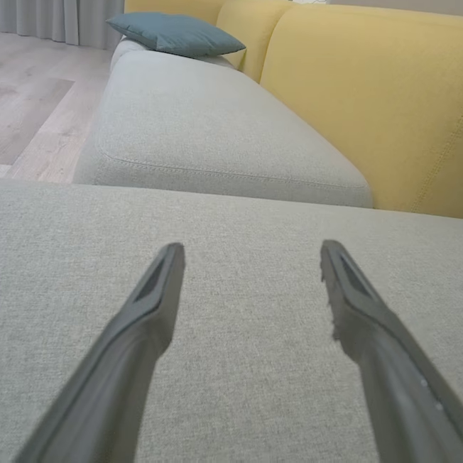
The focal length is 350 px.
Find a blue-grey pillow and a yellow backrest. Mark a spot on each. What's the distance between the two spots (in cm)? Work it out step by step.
Blue-grey pillow: pixel (175, 34), depth ~ 148.5 cm
Yellow backrest: pixel (440, 96), depth ~ 62.7 cm
Offset in the image plane ~ 88.6 cm
Depth offset = 148.5 - 62.7 = 85.8 cm
Distance = sqrt(offset in the image plane**2 + depth offset**2) = sqrt(88.6**2 + 85.8**2) = 123.3 cm
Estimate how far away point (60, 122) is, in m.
1.47
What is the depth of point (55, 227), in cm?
29.3
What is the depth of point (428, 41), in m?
0.68
